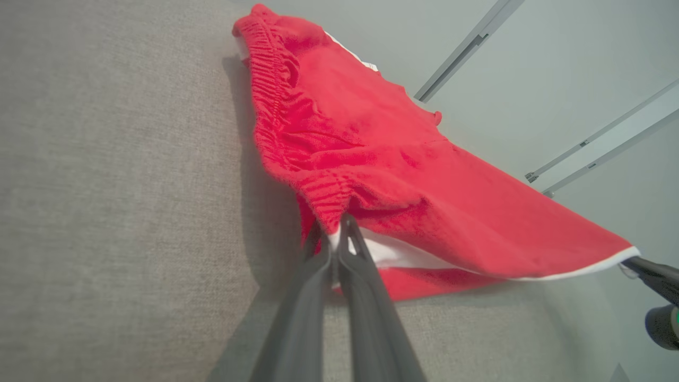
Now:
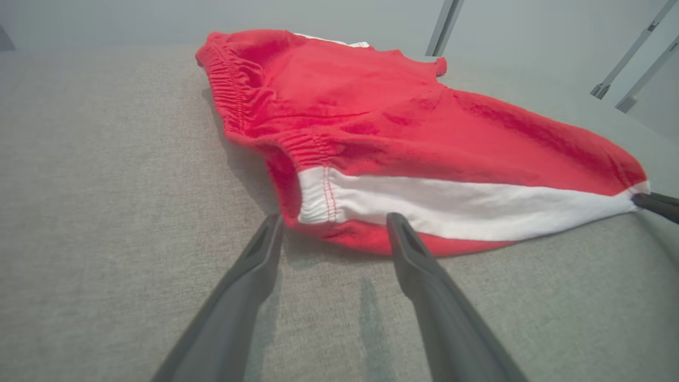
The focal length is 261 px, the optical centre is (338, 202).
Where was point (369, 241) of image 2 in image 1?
hidden
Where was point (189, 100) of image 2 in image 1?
[207, 71]
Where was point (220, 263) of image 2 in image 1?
[226, 306]
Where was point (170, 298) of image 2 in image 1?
[161, 346]
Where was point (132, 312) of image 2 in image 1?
[109, 359]
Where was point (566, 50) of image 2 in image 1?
[519, 138]
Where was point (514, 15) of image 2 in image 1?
[495, 93]
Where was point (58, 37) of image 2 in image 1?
out of view
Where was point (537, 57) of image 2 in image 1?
[497, 135]
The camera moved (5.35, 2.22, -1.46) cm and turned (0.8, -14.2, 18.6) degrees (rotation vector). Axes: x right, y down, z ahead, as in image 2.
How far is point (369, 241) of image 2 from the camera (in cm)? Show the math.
In image 1: hidden, so can't triangulate
Depth by eye ~ 13.7 cm
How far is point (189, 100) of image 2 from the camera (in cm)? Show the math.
In image 1: (207, 71)
Lens distortion: small
Corrected for the turn = (207, 71) rotated by (-0.8, 14.2, -18.6) degrees = (250, 122)
Shift in x = 250 - 189 = 61 px
Pixels from centre = 250 - 338 = -88 px
Depth = (focal length * move right - pixels from centre * move ahead) / shift = (261 * 5.35 - (-88) * (-1.46)) / 61 = (1396.35 - 128.48) / 61 = 1267.87 / 61 = 20.8 cm
